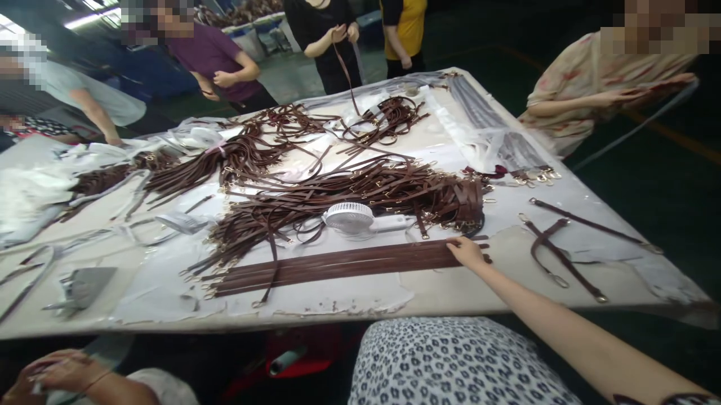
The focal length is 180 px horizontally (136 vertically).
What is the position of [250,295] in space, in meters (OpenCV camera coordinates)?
(-0.446, 0.467, 0.675)

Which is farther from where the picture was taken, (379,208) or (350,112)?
(350,112)

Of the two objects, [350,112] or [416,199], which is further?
[350,112]

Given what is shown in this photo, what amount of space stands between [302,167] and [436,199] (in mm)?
782

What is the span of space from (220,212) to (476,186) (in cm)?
129.4

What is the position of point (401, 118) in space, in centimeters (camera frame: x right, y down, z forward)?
(20.4, -69.0, 107.7)

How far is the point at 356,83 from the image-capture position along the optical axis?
1.53m

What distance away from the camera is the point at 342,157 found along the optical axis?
102.6cm

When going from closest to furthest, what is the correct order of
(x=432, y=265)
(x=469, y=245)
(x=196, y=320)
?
(x=469, y=245), (x=432, y=265), (x=196, y=320)

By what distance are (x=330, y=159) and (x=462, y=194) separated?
2.413 feet

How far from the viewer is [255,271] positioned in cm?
72.7

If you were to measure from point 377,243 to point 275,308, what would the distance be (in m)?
0.47

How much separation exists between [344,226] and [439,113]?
3.484 ft

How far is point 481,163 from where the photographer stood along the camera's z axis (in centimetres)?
80.9

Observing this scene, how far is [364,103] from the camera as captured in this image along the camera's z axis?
1226mm

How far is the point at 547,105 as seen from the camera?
930 mm

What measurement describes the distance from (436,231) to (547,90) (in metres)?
1.07

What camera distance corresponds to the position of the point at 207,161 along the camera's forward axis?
1.20 metres

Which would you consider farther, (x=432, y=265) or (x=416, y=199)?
(x=416, y=199)

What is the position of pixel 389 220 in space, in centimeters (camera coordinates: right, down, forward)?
(8.7, 9.2, 70.6)

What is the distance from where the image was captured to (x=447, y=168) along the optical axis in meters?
0.84

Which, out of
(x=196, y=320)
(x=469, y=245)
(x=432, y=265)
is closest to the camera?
(x=469, y=245)

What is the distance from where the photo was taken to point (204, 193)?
113.2 centimetres
